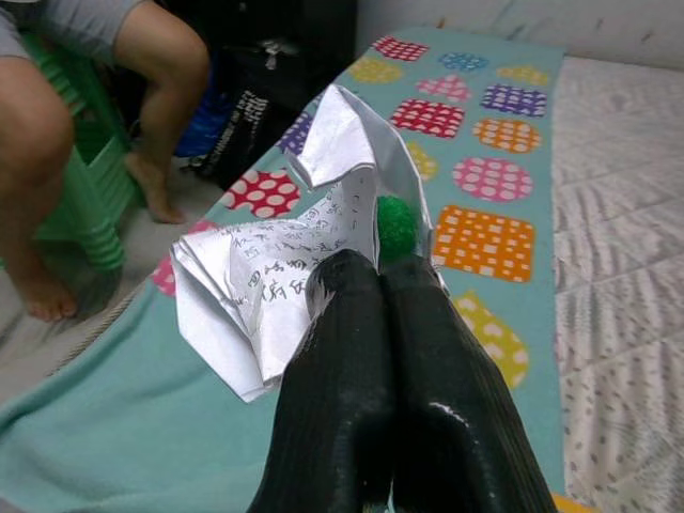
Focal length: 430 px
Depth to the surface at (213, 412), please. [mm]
The surface at (213, 412) sits about 385 mm away.
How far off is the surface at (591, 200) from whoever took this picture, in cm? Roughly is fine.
About 66 cm.
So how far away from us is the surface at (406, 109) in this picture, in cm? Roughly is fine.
That's 86 cm.
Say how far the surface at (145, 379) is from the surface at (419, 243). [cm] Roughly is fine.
38 cm
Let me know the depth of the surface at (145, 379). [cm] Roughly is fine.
The camera is 41 cm from the surface at (145, 379).
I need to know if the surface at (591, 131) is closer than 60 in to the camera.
yep
